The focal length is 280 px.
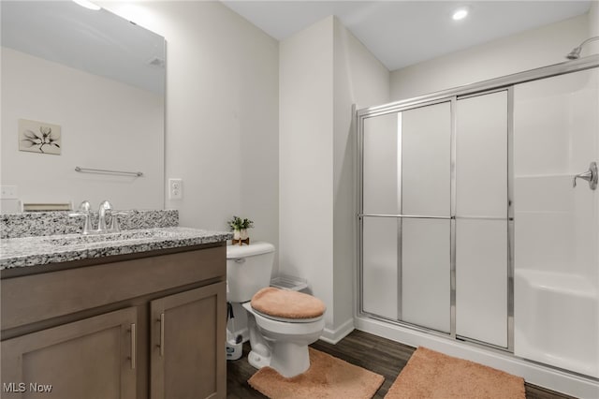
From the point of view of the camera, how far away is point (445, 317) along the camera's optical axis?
2041mm

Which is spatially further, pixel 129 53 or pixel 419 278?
pixel 419 278

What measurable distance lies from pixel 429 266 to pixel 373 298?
534 millimetres

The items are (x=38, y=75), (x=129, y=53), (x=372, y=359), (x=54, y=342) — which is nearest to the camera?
(x=54, y=342)

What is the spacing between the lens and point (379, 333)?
2.27m

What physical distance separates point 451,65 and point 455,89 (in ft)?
3.59

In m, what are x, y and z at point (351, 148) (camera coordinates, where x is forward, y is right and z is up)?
(2.44, 0.44, 0.44)

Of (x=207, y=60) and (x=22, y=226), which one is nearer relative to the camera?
(x=22, y=226)

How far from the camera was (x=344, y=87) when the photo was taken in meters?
2.34

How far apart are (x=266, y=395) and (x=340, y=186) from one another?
4.78ft

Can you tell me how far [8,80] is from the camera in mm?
1214

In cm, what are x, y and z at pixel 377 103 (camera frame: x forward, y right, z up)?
(291, 80, 98)

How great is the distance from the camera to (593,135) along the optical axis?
1.62 metres

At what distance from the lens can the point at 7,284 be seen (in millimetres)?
778

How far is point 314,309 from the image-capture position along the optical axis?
5.27ft

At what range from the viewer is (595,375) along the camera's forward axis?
1.55m

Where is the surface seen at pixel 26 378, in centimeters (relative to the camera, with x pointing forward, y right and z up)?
(82, -78, -51)

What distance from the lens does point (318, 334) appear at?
1644 mm

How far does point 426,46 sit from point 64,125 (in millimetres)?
2894

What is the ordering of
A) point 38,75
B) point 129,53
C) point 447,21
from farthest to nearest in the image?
point 447,21, point 129,53, point 38,75

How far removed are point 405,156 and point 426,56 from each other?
54.2 inches

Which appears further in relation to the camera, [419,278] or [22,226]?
[419,278]

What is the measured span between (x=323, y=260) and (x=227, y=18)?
6.37 ft
